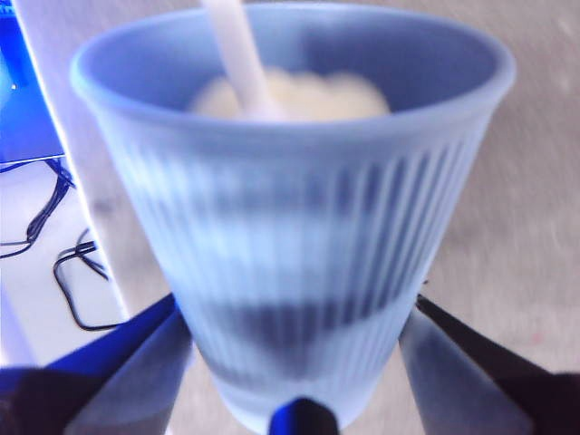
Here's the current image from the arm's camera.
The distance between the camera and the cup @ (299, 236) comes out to 2.7 inches.
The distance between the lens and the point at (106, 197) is 6.3 inches.
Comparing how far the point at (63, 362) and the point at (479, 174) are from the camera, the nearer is the point at (63, 362).
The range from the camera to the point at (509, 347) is 11.2 inches.
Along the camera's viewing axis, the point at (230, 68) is 4.4 inches out.
